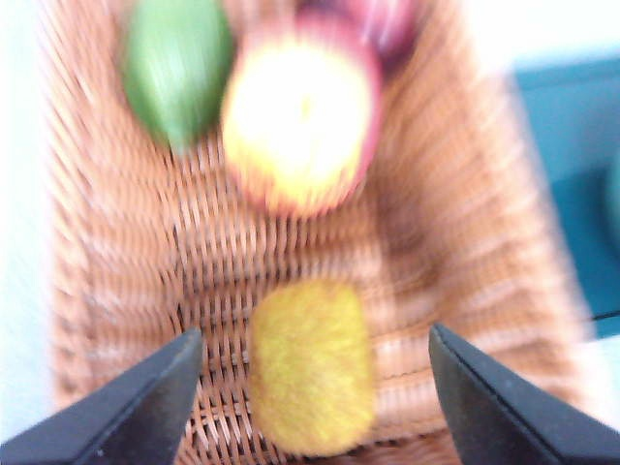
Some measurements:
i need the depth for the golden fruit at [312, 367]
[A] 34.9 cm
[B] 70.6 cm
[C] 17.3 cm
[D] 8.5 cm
[C]
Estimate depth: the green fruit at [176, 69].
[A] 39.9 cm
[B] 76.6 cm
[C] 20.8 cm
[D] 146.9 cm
[C]
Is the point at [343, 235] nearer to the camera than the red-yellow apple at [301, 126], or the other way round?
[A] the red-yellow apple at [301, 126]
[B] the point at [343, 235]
[A]
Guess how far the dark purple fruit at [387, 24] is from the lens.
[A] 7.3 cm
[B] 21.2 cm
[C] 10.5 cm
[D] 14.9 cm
[B]
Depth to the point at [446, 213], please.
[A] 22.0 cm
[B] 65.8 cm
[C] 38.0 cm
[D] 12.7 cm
[A]
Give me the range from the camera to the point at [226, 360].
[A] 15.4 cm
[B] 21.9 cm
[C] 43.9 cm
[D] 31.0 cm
[B]
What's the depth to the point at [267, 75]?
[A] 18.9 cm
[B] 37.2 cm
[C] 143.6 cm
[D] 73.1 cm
[A]
